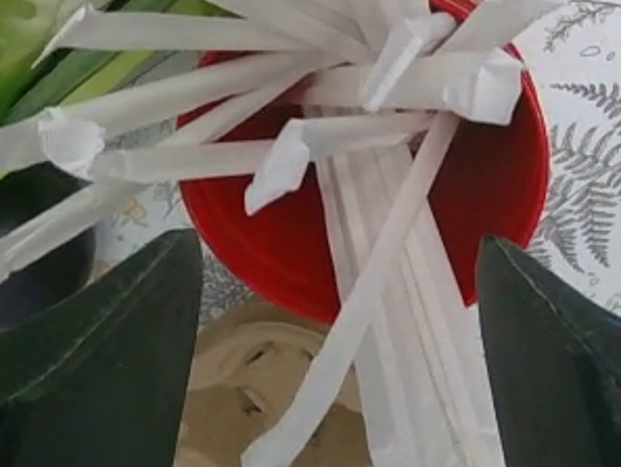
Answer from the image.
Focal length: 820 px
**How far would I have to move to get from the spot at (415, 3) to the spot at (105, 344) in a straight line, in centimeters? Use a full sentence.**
The spot at (415, 3) and the spot at (105, 344) are 11.4 centimeters apart.

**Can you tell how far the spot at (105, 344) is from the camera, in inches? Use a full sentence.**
The spot at (105, 344) is at a depth of 3.8 inches.

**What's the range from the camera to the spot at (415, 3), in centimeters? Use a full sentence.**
The spot at (415, 3) is at a depth of 17.8 centimeters.

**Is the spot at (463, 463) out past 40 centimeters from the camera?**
No.

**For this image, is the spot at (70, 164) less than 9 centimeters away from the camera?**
No.

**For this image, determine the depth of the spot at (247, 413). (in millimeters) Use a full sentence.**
The distance between the lens and the spot at (247, 413) is 429 millimeters.

